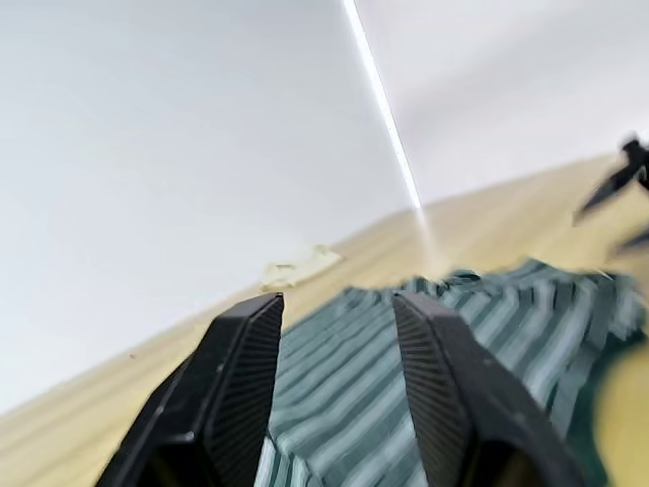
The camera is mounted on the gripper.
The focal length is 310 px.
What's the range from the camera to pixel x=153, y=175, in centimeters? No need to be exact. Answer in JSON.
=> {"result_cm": 67}
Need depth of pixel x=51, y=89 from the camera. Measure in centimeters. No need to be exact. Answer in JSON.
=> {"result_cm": 56}
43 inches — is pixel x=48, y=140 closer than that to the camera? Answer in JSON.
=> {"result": true}
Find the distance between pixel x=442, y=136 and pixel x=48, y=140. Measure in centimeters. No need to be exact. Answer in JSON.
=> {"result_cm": 98}
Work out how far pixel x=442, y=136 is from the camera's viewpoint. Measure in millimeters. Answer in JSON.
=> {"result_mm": 977}
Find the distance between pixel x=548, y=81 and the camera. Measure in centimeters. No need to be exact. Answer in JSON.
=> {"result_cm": 76}
